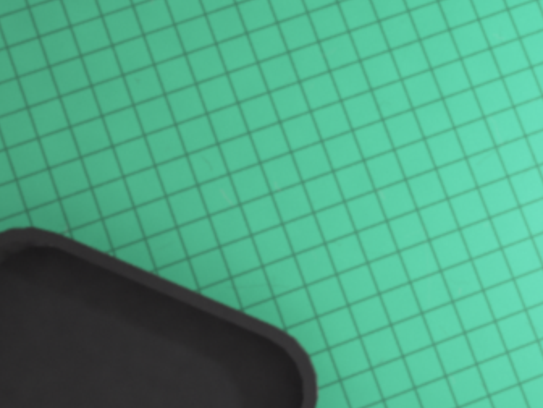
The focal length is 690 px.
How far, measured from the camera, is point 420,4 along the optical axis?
0.428 meters

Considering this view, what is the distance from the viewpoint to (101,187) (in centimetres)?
42.4

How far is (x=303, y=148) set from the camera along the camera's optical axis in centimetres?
41.8

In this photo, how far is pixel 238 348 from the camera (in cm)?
39.5

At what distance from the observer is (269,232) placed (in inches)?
16.12

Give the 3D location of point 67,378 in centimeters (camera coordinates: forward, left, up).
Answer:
(40.1, 11.4, -9.8)

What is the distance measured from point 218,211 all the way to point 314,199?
0.183 feet

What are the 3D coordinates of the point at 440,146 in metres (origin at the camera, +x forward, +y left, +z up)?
(0.410, -0.101, 0.035)

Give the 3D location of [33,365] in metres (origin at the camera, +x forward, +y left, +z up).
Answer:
(0.404, 0.133, -0.091)

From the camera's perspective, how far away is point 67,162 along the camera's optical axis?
42.9cm

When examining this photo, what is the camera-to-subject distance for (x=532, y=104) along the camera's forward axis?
1.345ft

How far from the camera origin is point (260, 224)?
0.411 m

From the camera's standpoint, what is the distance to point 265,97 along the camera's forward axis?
42.6 cm
